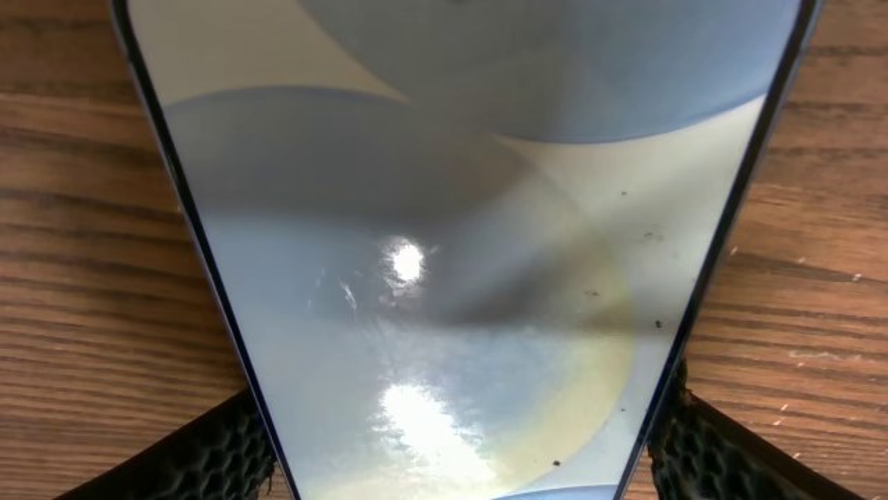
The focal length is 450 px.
Input: What is the up/down distance the TCP must travel in the tool frame to align with the phone in mm? A rough figure will do.
Output: 54 up
Input: Please report the left/right offset of the phone from the gripper. In mm, please. A rough figure will do.
Output: 3 to the right
